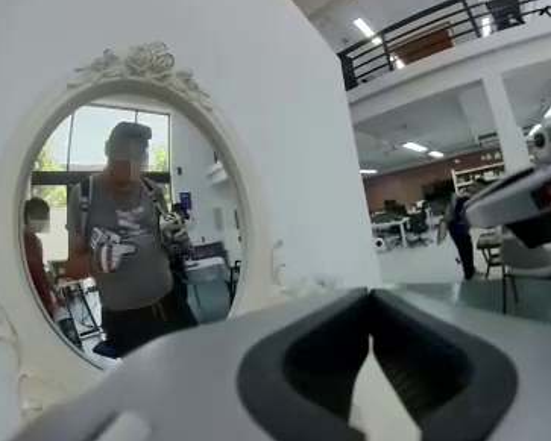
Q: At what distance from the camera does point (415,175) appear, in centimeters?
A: 468.1
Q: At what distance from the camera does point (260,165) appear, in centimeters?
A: 61.3
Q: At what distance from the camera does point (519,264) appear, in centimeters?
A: 102.1
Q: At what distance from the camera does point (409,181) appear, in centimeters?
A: 477.9
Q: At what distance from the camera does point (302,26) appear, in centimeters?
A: 83.8
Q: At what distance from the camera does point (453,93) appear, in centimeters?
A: 197.3
